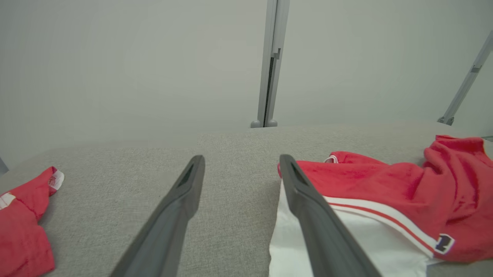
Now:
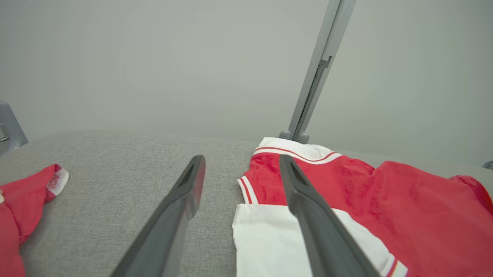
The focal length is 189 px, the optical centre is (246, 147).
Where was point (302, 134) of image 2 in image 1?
[270, 121]
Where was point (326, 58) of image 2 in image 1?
[276, 51]
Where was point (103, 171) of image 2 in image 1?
[92, 168]
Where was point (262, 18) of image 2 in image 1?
[212, 24]
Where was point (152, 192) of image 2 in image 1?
[135, 175]
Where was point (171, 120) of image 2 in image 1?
[148, 129]
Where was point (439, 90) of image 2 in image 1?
[380, 63]
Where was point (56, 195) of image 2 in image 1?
[57, 190]
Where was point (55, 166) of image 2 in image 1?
[52, 168]
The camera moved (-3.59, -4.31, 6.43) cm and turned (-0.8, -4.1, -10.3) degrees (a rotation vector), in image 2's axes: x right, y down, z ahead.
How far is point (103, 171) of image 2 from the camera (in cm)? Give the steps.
In image 1: (92, 168)
Lens distortion: small
Without the rotation = (92, 168) rotated by (0.8, 4.1, 10.3) degrees = (112, 139)
Disparity in y = 139 - 171 = -32 px
Pixels from centre = 139 - 147 = -8 px
Depth = (focal length × move down - pixels from centre × move ahead) / disparity = (189 × (-4.31) - (-8) × 6.43) / (-32) = (-814.59 - (-51.44)) / (-32) = -763.15 / (-32) = 23.8 cm
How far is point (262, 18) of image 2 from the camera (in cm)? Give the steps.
In image 1: (212, 24)
Lens distortion: small
Without the rotation = (212, 24) rotated by (0.8, 4.1, 10.3) degrees = (248, 18)
Disparity in x = 248 - 262 = -14 px
Pixels from centre = 248 - 246 = 2 px
Depth = (focal length × move right - pixels from centre × move ahead) / disparity = (189 × (-3.59) - 2 × 6.43) / (-14) = (-678.51 - 12.86) / (-14) = -691.37 / (-14) = 49.4 cm
